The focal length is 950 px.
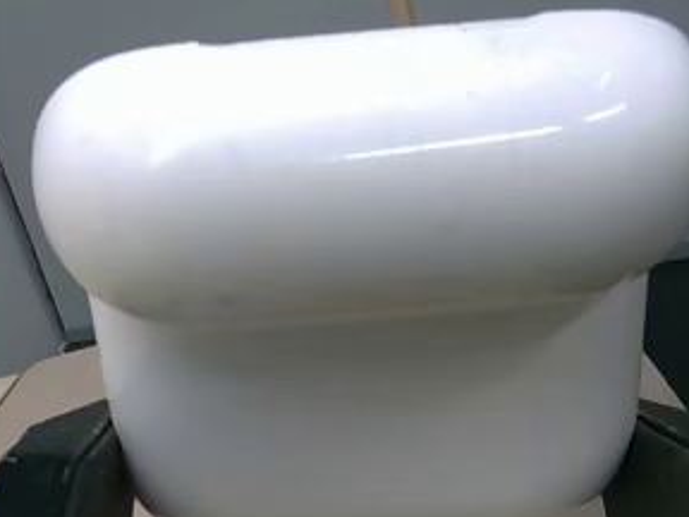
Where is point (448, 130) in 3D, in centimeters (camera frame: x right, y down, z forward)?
(0.7, -0.9, 6.8)

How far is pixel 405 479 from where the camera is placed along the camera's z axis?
8.5 centimetres

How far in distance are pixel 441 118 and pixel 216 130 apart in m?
0.02

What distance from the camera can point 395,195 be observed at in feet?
0.22

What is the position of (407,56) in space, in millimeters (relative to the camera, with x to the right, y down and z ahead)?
(5, -15, 72)

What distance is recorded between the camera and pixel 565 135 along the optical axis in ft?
0.22

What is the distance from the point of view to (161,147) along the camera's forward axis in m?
0.07

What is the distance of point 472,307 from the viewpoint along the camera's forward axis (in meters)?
0.07

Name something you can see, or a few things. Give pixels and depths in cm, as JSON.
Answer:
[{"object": "white case", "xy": [379, 271], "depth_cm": 6.9}]

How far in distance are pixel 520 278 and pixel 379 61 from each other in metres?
0.02

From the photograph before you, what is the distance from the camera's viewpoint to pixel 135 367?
0.262 feet

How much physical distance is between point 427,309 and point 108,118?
2.8 centimetres

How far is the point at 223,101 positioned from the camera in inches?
2.73

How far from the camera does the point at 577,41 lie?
72 millimetres
